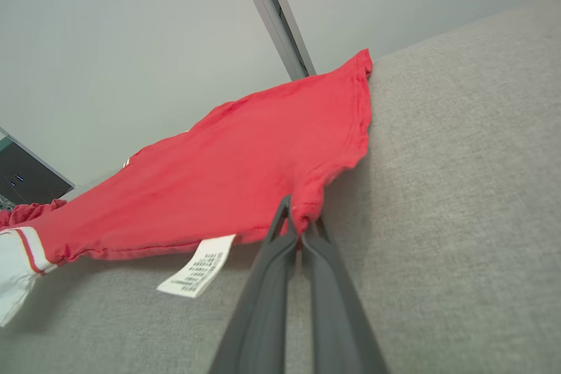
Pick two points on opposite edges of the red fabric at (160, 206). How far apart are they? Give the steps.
True span ≈ 28.9 cm
Endpoints: (45, 251), (366, 127)
Apparent span = √((366 − 45)² + (251 − 127)²) = 344 px
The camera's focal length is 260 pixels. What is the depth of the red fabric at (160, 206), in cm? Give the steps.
Depth = focal length × true span ÷ apparent span = 260 × 28.9 ÷ 344 = 21.8 cm
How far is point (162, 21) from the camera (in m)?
0.568
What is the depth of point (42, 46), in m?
0.619
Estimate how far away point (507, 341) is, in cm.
9.6
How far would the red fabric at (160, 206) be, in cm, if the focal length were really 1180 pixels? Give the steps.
Depth = focal length × true span ÷ apparent span = 1180 × 28.9 ÷ 344 = 99.1 cm
